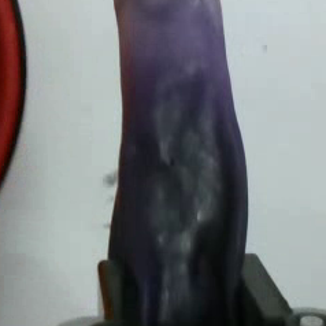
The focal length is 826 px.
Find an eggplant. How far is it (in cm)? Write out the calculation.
Location: (178, 196)
Opposite edges: (120, 159), (244, 155)
Apparent size = √((244 - 120)² + (159 - 155)²) = 124 px
Actual size ≈ 2.8 cm
Distance = focal length × actual size / apparent size = 826 × 2.8 / 124 = 18.7 cm
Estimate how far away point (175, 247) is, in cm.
17.7
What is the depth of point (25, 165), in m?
0.362
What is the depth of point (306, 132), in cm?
38.2
